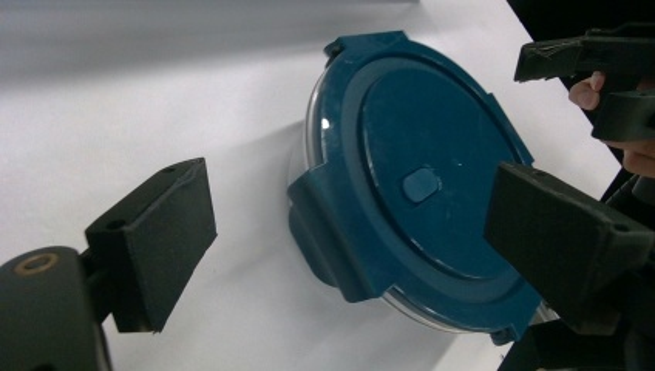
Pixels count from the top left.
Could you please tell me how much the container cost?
I'm afraid the photo doesn't show what the container cost.
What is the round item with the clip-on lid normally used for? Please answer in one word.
Storage
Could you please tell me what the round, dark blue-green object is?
It is the lid of a clear container, with clips around its edge.
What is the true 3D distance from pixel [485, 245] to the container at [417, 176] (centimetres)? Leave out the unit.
4.4
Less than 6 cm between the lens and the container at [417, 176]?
no
